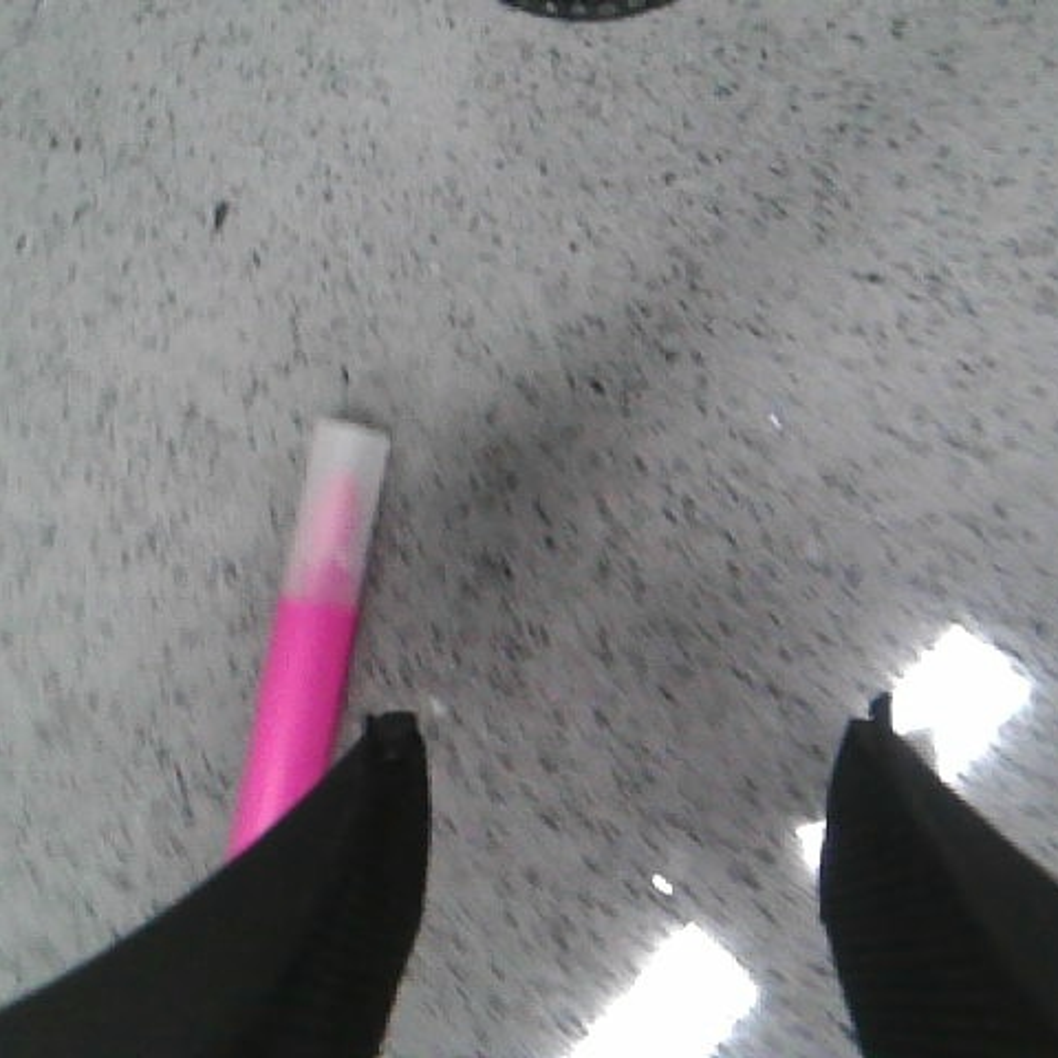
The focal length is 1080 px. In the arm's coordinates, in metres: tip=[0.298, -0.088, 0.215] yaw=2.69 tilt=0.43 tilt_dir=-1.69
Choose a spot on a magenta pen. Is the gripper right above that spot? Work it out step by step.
Magenta pen: pixel (311, 657)
Spot straight below the gripper: (689, 673)
Gap right in the picture: about -0.074 m
Gap up in the picture: about 0.002 m
Picture right, in the arm's axes = (cos(yaw), sin(yaw)) = (cos(2.69), sin(2.69)) = (-0.900, 0.436)
Picture up, in the arm's axes = (-sin(yaw), cos(yaw)) = (-0.436, -0.900)
Move = gap right * picture right + gap up * picture up = -0.074 * (-0.900, 0.436) + 0.002 * (-0.436, -0.900) = (0.066, -0.034) m
Goal = tip + move = (0.298, -0.088) + (0.066, -0.034) = (0.364, -0.122) m
Distance to move = sqrt(0.066^2 + (-0.034)^2) = 0.074 m
Lined up (within 0.02 m)? 0.074 >= 0.02, so no
